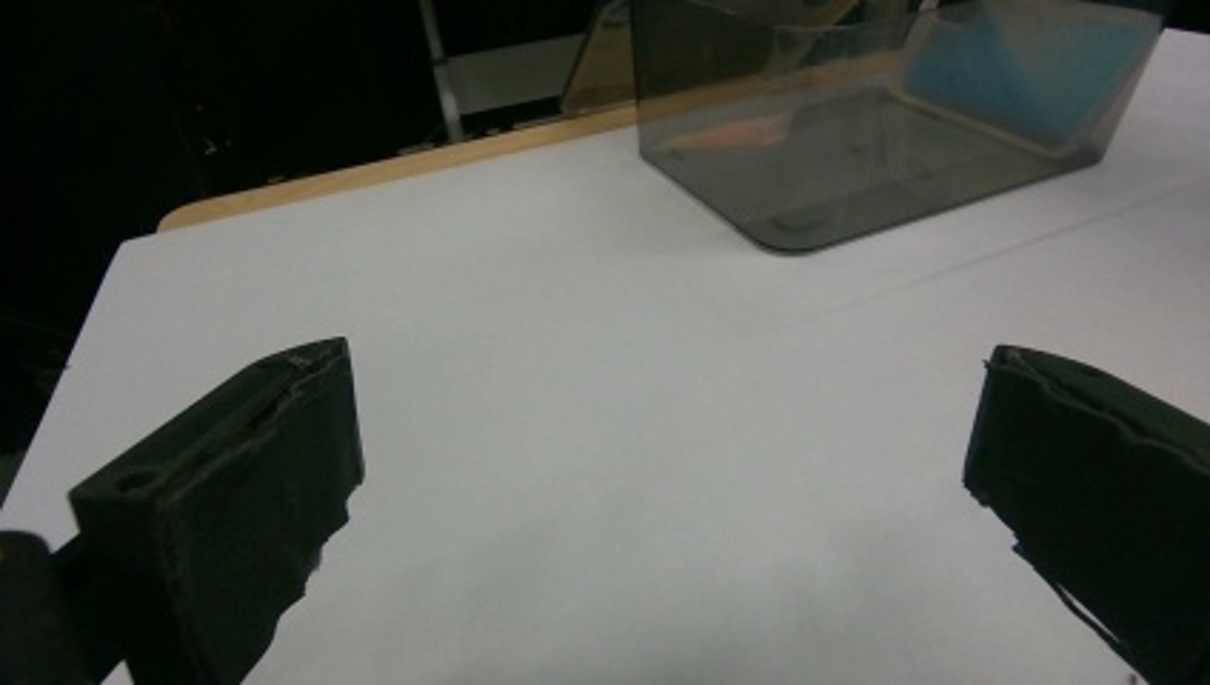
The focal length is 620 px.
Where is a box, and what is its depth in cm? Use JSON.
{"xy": [888, 118], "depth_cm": 26.4}
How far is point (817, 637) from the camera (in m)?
0.155
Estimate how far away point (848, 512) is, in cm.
18.3
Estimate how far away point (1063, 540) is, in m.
0.076
